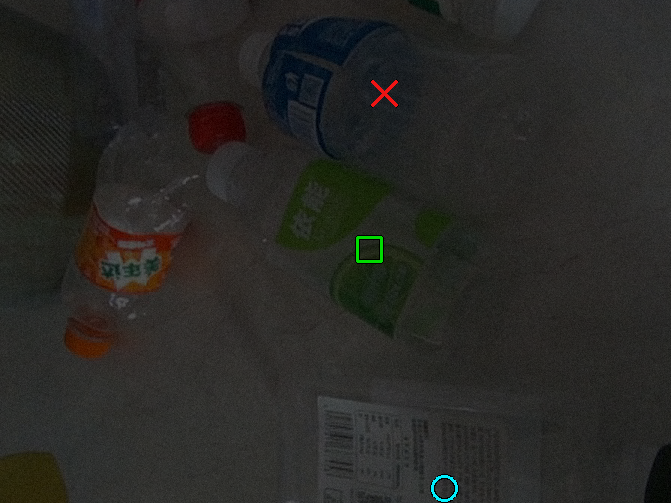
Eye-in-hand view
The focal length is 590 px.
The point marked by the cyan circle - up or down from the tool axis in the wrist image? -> Down
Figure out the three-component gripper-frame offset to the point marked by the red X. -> Right 1.3 cm; up 2.8 cm; forward 17.1 cm
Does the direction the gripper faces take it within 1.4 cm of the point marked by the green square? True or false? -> False
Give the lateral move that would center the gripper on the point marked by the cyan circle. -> Right 3.7 cm
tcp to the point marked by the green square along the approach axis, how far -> 15.4 cm
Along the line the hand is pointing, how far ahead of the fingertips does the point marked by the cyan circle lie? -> 10.2 cm
